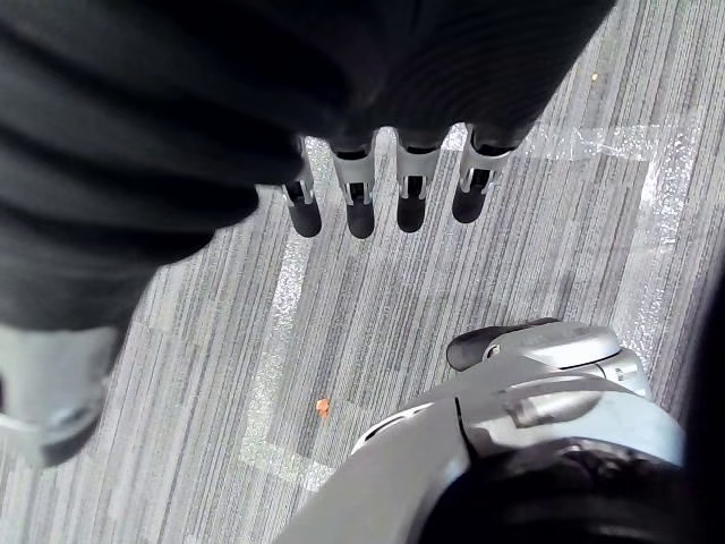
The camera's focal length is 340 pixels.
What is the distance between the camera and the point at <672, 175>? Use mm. 507
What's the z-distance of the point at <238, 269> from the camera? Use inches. 28.6
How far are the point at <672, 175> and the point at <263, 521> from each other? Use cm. 91.2
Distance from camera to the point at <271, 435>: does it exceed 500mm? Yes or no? yes
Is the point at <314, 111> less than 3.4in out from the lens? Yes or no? yes
